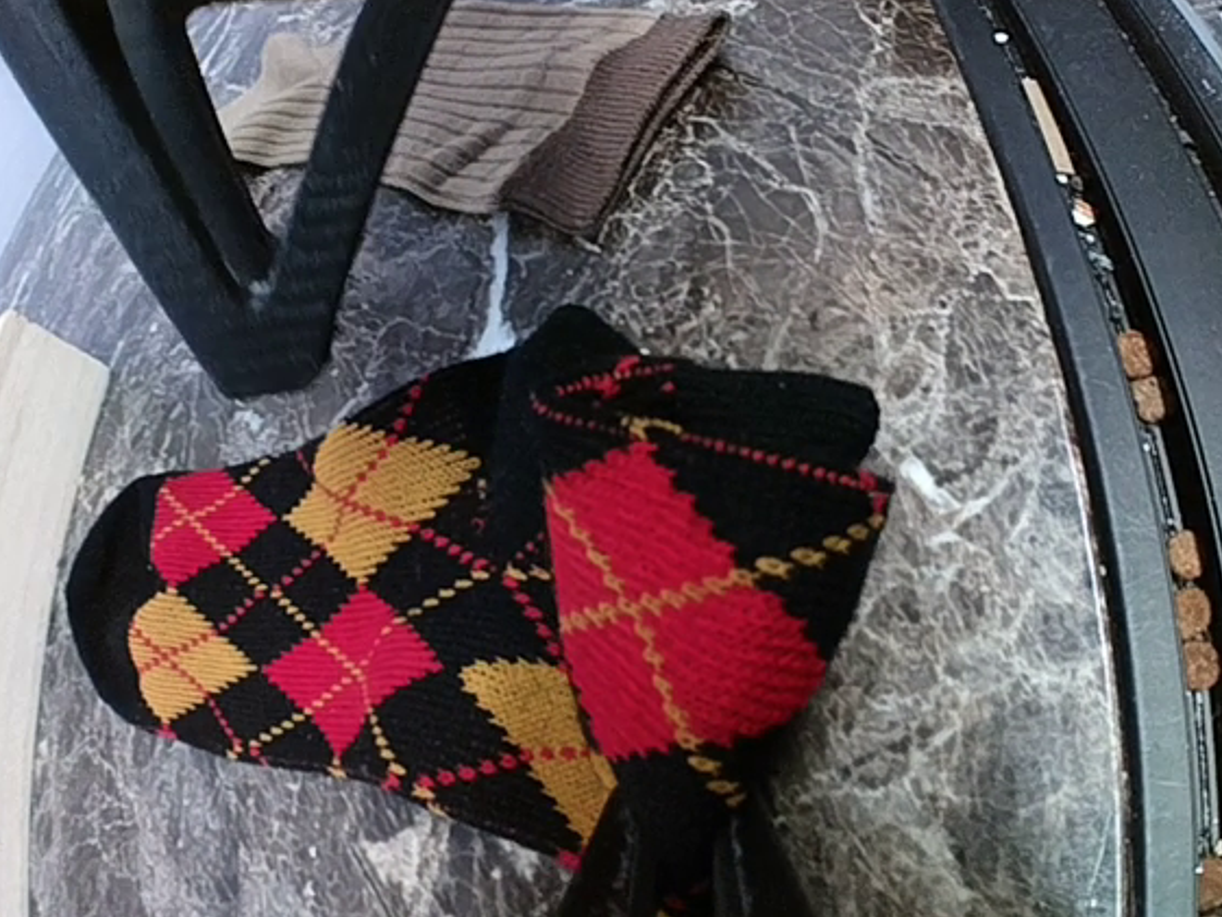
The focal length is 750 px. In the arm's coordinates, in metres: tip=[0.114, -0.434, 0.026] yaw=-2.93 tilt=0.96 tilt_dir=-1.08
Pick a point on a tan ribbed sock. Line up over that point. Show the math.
Tan ribbed sock: pixel (539, 105)
Spot straight below the gripper: (684, 840)
Offset right in the picture ≈ -0.037 m
Offset up in the picture ≈ 0.171 m
Picture right, in the arm's axes = (cos(yaw), sin(yaw)) = (cos(-2.93), sin(-2.93)) = (-0.978, -0.210)
Picture up, in the arm's axes = (-sin(yaw), cos(yaw)) = (0.210, -0.978)
Move = offset right * picture right + offset up * picture up = -0.037 * (-0.978, -0.210) + 0.171 * (0.210, -0.978) = (0.072, -0.159) m
New position = tip + move = (0.114, -0.434) + (0.072, -0.159) = (0.186, -0.593) m
Distance to move = sqrt(0.072^2 + (-0.159)^2) = 0.175 m
Already lined up (within 0.02 m)? 0.175 >= 0.02, so no
